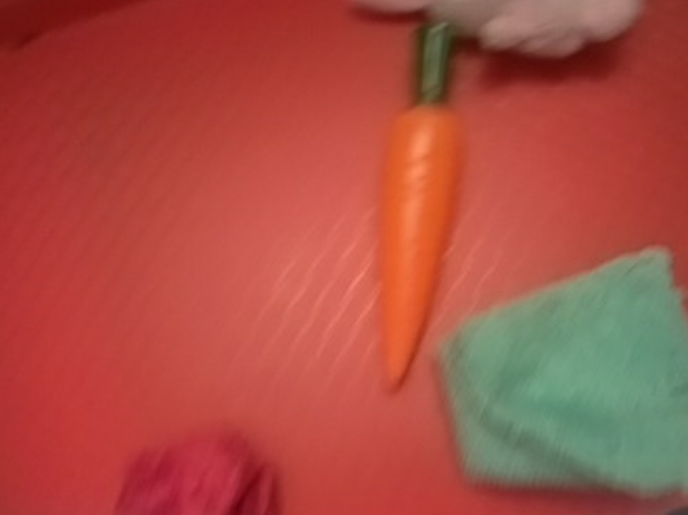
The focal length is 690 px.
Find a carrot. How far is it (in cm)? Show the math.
Position in the image: (421, 208)
Opposite edges: (401, 383), (437, 26)
Apparent span = √((437 − 401)² + (383 − 26)²) = 359 px
Actual span ≈ 13.4 cm
Distance = focal length × actual span / apparent span = 690 × 13.4 / 359 = 25.8 cm
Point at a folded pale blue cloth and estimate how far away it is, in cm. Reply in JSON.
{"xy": [584, 375], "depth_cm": 23.4}
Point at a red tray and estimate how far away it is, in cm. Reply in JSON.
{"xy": [55, 225], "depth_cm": 26.8}
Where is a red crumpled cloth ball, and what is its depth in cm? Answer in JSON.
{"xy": [199, 503], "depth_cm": 21.7}
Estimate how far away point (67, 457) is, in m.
0.253
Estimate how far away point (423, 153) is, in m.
0.242
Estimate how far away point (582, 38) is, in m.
0.245
